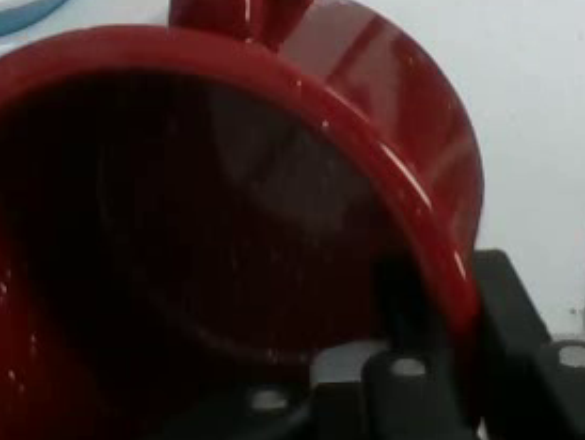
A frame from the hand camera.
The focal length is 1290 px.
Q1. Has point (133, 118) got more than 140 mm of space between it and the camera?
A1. Yes.

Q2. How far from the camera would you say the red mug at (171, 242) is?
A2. ~250 mm.

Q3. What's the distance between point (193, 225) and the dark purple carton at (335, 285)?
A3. Not in this picture.

